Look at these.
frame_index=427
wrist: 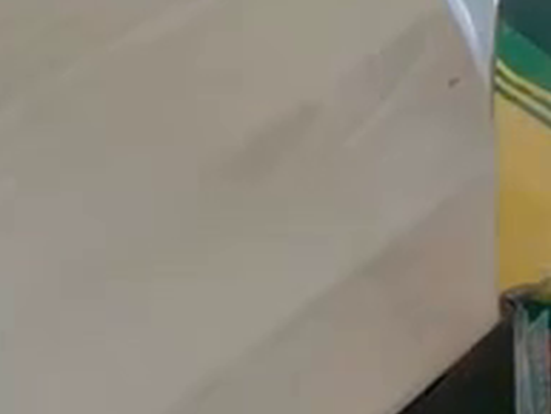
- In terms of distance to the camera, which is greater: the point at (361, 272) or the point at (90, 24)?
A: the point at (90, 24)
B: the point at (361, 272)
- B
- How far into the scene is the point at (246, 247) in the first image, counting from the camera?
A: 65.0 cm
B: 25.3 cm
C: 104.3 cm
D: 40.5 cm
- B
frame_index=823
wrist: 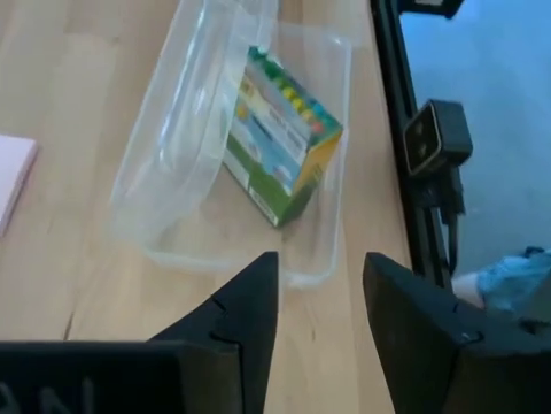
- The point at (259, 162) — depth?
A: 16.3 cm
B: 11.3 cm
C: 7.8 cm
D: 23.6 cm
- D
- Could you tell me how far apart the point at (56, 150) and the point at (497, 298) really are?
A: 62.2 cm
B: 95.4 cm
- B
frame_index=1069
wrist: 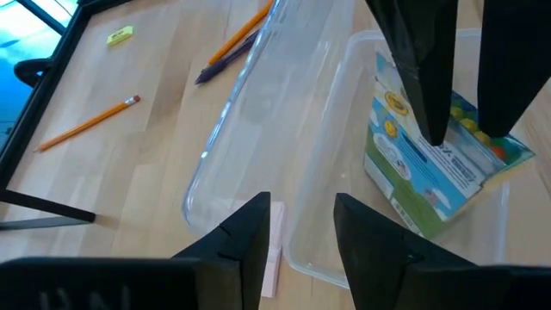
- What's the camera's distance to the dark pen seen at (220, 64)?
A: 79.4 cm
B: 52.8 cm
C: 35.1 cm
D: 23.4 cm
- C
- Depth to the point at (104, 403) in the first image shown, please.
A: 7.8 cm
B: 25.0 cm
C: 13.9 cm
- B
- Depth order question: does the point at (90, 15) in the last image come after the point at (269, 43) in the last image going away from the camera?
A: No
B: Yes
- B
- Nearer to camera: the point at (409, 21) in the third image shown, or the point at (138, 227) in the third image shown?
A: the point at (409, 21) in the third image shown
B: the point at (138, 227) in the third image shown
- A
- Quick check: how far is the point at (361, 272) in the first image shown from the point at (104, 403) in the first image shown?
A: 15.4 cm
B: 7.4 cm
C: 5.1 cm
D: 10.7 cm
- B
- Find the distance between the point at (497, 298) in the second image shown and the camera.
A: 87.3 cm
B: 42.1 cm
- A
